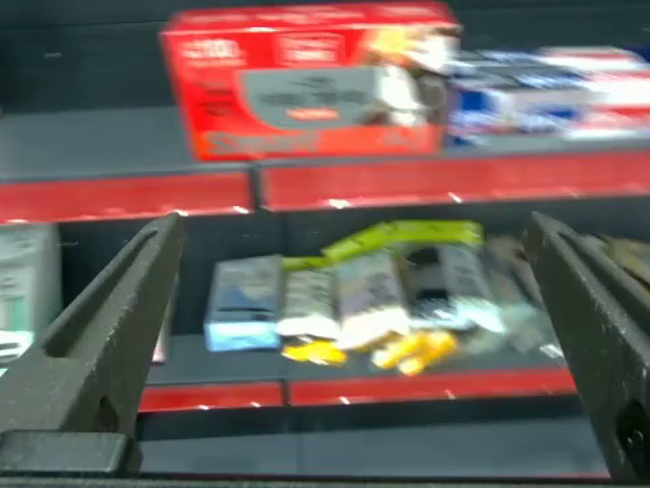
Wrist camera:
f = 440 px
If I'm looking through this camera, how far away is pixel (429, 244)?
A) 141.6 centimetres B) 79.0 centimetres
B
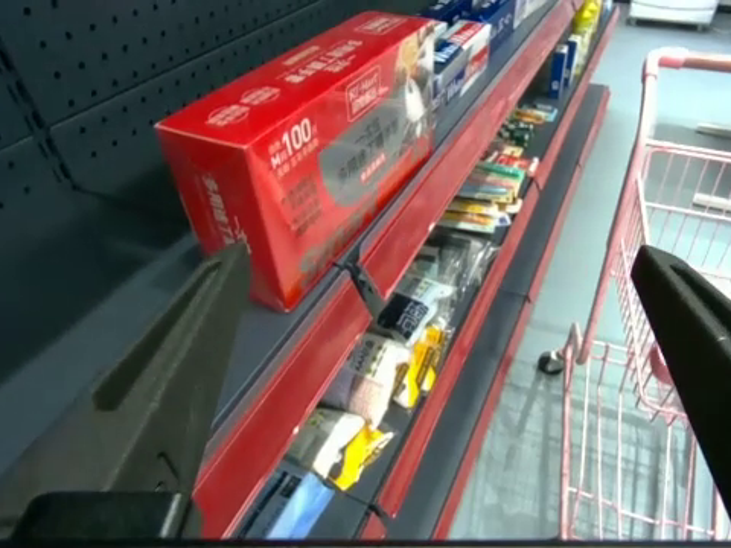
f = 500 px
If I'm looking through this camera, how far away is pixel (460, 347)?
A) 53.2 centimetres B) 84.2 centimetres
B
